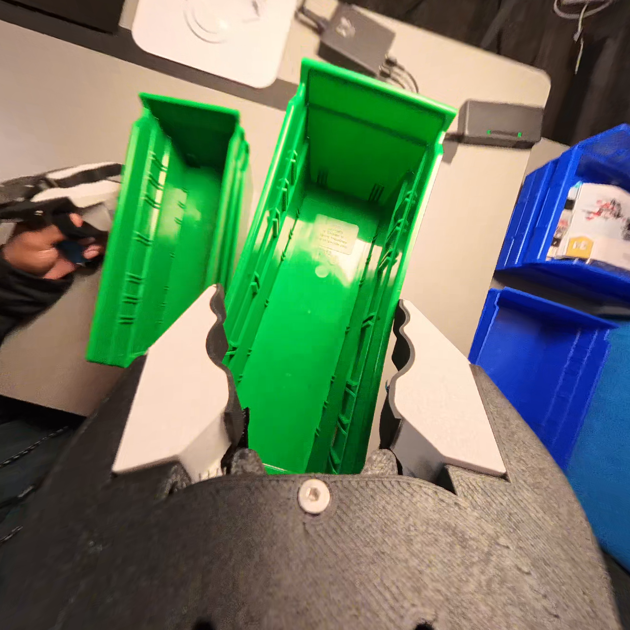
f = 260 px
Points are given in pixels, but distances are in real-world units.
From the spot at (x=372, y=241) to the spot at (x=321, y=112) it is 109 mm.
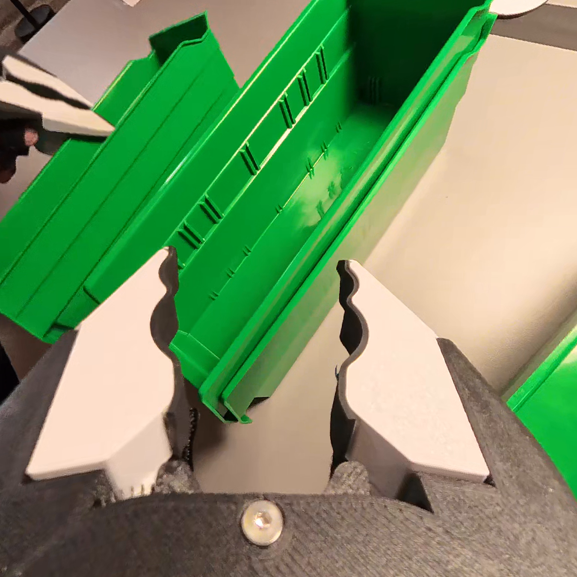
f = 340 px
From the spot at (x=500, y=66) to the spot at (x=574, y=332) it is 294 mm.
